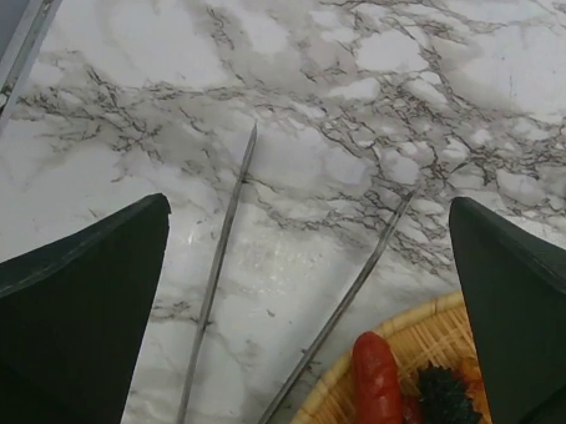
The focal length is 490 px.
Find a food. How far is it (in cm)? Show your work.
Pixel: (378, 394)
Edge pixels: (354, 386), (398, 384)
Span in the image = √((398 - 354)² + (386 - 384)²) = 44 px
Actual span ≈ 2.5 cm
Distance = focal length · actual span / span in the image = 490 · 2.5 / 44 = 27.8 cm
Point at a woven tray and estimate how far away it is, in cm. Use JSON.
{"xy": [428, 333], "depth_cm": 31.7}
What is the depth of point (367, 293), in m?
0.34
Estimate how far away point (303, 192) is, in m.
0.36
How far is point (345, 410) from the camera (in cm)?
30.1
